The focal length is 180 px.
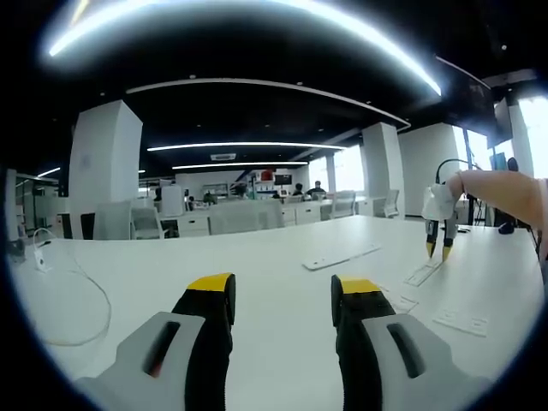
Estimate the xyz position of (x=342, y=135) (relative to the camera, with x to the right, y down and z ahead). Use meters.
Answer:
(1.767, -1.908, 4.759)

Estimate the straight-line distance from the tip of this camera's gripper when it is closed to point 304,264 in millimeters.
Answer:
397

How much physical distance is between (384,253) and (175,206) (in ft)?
7.888

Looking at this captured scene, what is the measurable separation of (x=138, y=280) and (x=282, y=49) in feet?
8.941

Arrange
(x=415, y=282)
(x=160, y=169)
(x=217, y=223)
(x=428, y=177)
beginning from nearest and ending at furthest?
1. (x=415, y=282)
2. (x=217, y=223)
3. (x=428, y=177)
4. (x=160, y=169)

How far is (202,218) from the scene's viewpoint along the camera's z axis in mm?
2205

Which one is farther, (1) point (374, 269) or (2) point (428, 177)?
(2) point (428, 177)

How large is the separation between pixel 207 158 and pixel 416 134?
6.222 m

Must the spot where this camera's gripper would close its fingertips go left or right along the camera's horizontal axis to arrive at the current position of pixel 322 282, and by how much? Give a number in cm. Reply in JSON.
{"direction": "right", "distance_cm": 9.7}

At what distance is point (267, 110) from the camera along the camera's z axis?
348.4 centimetres

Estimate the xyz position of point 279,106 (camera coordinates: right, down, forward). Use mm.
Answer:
(-27, -1972, 3375)

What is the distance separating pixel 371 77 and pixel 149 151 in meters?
6.071

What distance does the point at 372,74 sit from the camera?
214.4 cm

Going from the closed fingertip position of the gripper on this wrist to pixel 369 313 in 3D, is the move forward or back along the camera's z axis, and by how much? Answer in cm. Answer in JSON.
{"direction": "back", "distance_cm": 5.9}

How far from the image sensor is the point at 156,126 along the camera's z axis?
10.658 feet

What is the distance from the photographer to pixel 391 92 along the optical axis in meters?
2.556

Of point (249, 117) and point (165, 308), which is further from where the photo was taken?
point (249, 117)

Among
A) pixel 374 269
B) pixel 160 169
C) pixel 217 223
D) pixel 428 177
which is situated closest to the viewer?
pixel 374 269

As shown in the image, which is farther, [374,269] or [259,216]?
[259,216]

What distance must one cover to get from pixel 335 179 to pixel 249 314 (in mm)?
5560

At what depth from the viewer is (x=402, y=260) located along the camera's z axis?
1.356ft

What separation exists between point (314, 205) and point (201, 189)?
371.8 centimetres

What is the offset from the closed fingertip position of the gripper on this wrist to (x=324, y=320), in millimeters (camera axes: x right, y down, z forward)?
(72, 136, 108)

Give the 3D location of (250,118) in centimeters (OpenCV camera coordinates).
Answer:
(-69.2, -189.5, 376.7)

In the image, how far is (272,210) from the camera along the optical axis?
3.743 ft

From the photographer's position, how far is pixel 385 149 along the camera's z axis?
3.622m

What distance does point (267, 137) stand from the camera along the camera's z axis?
482.0cm
